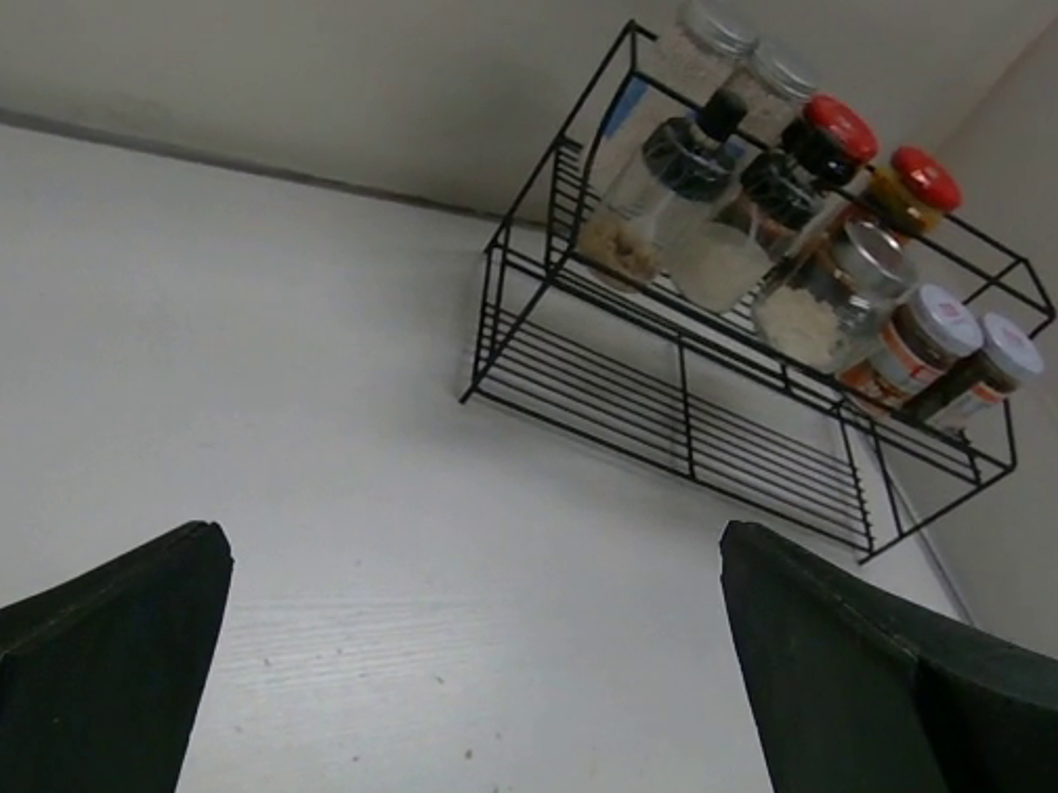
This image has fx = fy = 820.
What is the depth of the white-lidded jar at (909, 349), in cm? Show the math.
Physical size ≈ 5.8 cm
Endpoints: (887, 321), (934, 381)
Apparent size = sqrt((934 - 887)^2 + (381 - 321)^2) = 76 px
Distance = focal length * physical size / apparent size = 820 * 5.8 / 76 = 62.6 cm
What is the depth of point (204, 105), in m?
0.646
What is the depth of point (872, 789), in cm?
9.0
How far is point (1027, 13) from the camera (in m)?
0.823
